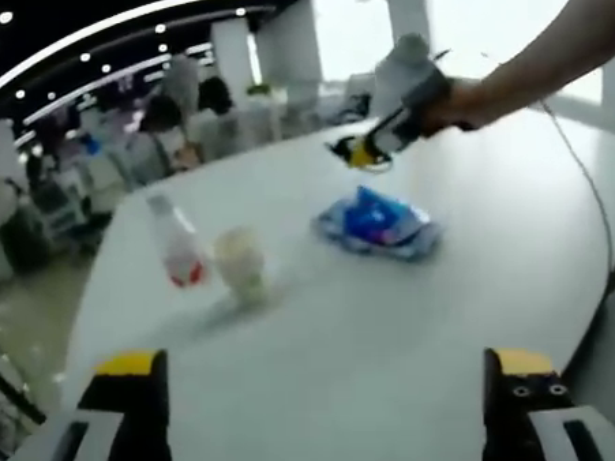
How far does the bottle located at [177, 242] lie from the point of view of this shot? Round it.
Somewhere near 0.29 metres.
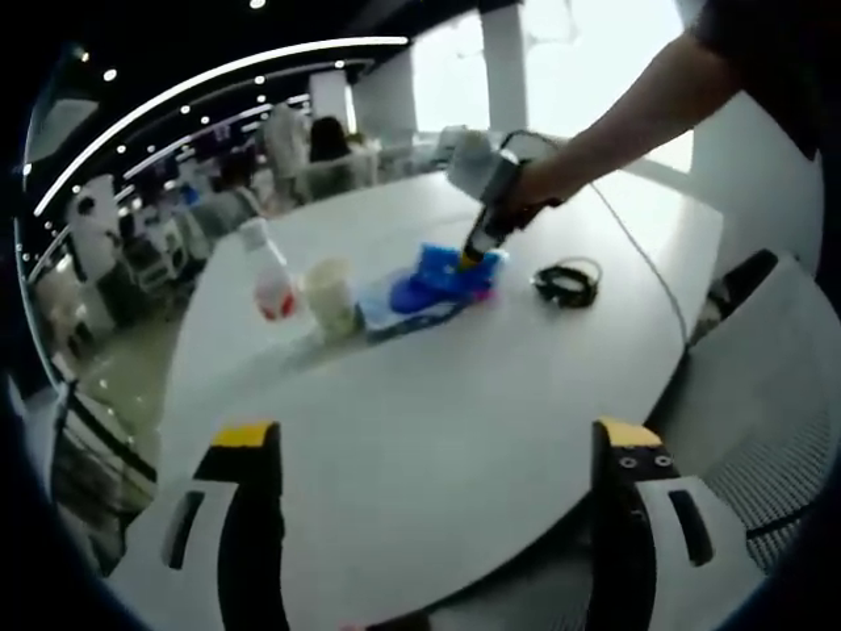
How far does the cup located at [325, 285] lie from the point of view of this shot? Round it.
Somewhere near 0.32 metres.
